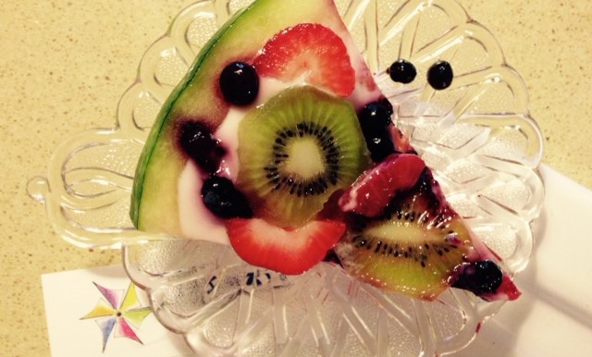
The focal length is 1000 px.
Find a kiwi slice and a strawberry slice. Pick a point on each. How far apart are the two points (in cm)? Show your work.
Kiwi slice: at (298, 154), depth ≈ 34.9 cm
Strawberry slice: at (283, 243), depth ≈ 34.8 cm
Offset in the image plane ≈ 3.1 cm
Depth offset = 34.9 − 34.8 = 0.1 cm
Total distance = √(offset in the image plane² + depth offset²) = √(3.1² + 0.1²) = 3.1 cm
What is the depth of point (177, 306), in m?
0.366
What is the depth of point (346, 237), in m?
0.354
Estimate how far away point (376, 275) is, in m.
0.357
